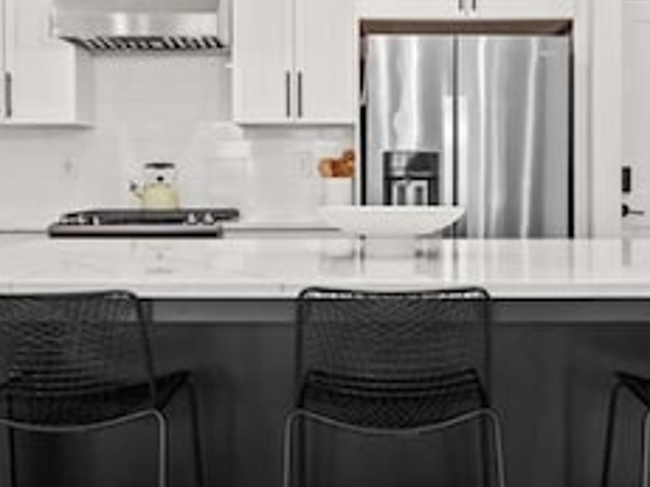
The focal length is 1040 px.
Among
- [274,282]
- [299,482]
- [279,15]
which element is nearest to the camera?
[274,282]

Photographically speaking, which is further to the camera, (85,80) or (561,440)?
(85,80)

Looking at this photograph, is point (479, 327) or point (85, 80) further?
point (85, 80)

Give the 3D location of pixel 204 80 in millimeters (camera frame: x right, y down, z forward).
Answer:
(-601, -825, 5193)

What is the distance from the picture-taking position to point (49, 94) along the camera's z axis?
4961mm

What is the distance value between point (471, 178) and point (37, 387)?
2.63 m

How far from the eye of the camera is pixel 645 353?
103 inches

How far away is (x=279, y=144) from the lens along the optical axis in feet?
17.0

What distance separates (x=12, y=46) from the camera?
16.2ft

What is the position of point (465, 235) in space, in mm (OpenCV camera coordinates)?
(624, -42, 4541)

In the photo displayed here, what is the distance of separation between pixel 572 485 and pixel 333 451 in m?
0.62

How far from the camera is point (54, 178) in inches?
209

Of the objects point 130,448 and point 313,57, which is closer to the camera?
point 130,448

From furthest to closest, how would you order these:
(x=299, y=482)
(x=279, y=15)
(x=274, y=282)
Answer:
(x=279, y=15)
(x=299, y=482)
(x=274, y=282)

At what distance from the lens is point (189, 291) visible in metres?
2.18

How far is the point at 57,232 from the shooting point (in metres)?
4.76

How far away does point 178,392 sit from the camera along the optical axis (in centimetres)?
256

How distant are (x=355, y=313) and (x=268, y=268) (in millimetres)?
326

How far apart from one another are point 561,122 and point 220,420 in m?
2.42

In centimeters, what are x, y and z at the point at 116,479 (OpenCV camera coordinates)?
(-53, 60, 278)

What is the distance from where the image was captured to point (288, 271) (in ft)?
7.64

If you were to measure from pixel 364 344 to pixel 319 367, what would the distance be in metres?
0.12

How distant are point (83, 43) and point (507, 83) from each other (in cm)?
199
